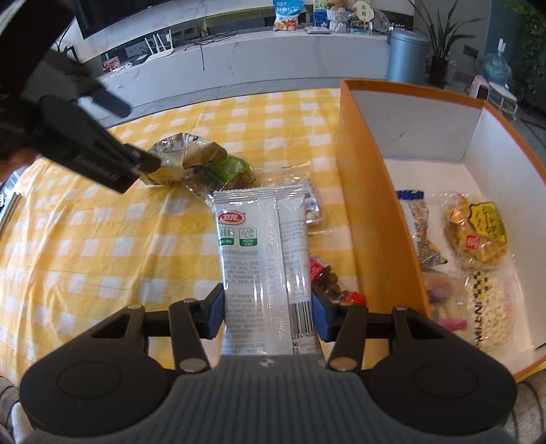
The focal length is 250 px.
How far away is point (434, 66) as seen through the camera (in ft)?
4.045

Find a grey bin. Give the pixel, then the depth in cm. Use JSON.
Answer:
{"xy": [406, 55], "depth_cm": 103.2}

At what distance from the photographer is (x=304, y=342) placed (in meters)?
0.119

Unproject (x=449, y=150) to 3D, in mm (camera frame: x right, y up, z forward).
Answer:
(256, 114, 285)

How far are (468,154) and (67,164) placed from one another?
0.442 meters

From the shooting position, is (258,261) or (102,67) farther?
(102,67)

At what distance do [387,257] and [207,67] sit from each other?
1624 mm

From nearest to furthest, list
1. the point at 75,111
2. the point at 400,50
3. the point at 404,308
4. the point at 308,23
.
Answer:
the point at 404,308, the point at 75,111, the point at 400,50, the point at 308,23

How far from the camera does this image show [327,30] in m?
1.184

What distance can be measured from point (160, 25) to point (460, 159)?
1887 millimetres

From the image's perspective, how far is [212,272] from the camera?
24.5 centimetres

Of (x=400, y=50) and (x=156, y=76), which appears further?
(x=156, y=76)

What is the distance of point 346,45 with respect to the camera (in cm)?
119.5

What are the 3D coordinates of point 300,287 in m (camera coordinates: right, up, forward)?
(0.016, -0.029, 0.129)

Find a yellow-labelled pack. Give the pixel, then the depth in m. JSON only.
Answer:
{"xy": [478, 232], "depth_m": 0.200}

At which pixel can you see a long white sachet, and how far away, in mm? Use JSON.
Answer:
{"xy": [263, 239], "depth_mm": 141}

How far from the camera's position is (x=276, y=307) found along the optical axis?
126mm

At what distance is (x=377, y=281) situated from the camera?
163mm

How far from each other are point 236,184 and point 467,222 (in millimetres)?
259

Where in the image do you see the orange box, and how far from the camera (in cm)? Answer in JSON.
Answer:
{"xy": [372, 212], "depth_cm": 17.2}

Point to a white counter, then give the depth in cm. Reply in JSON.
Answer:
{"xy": [239, 51], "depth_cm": 124.8}

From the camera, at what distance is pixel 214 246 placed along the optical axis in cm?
26.3
